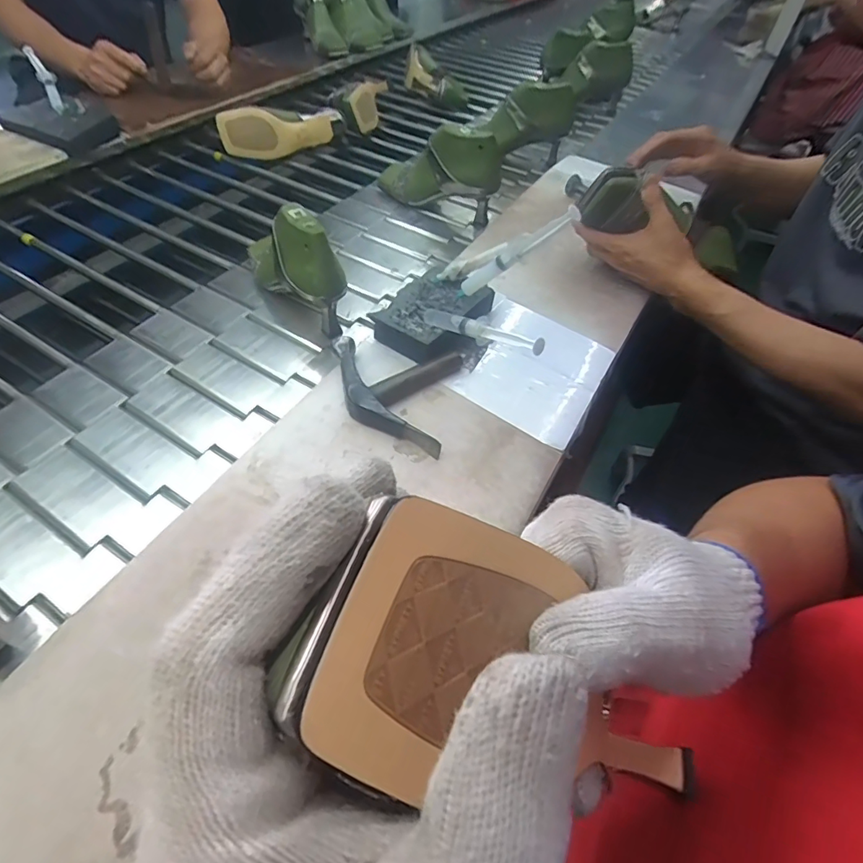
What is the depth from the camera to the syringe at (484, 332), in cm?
46.8
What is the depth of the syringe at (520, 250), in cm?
48.2
